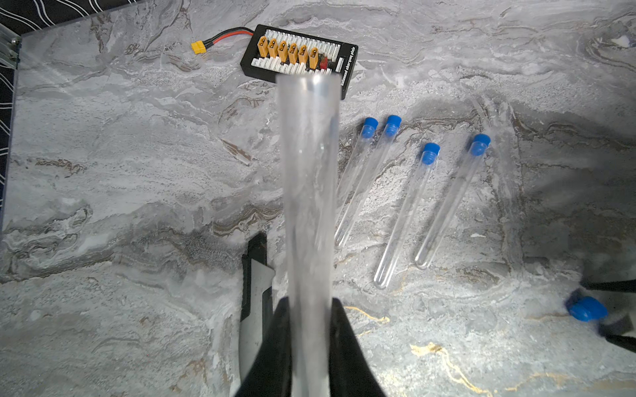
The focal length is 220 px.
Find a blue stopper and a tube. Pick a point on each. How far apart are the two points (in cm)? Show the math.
Blue stopper: at (431, 148), depth: about 24.8 cm
Tube: at (471, 163), depth: about 25.6 cm
Difference across the image: about 5.2 cm
Depth difference = 25.6 - 24.8 = 0.8 cm
Total distance = sqrt(difference across the image^2 + depth difference^2) = sqrt(5.2^2 + 0.8^2) = 5.3 cm
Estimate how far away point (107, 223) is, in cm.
25.9
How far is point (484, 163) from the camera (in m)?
0.255
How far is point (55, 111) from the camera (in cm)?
30.7
